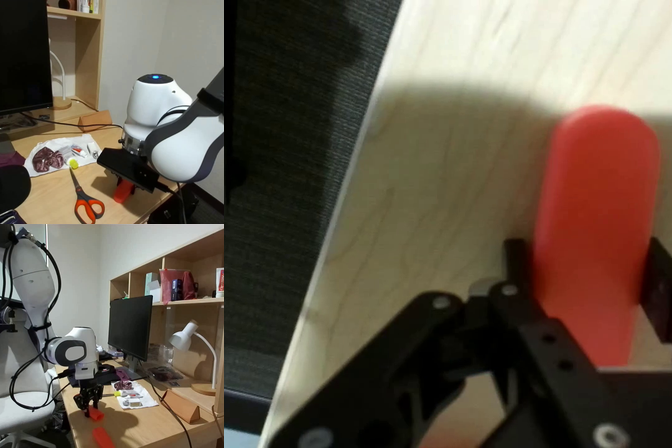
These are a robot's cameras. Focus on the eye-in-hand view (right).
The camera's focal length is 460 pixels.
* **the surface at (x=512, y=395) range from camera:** 11 centimeters.
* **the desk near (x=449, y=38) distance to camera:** 14 centimeters.
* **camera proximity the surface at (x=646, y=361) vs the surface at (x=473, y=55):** The surface at (x=473, y=55).
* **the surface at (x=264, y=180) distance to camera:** 103 centimeters.
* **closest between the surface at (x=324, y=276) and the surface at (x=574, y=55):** The surface at (x=574, y=55).
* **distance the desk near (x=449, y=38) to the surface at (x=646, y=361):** 15 centimeters.
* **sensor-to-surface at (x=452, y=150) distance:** 16 centimeters.
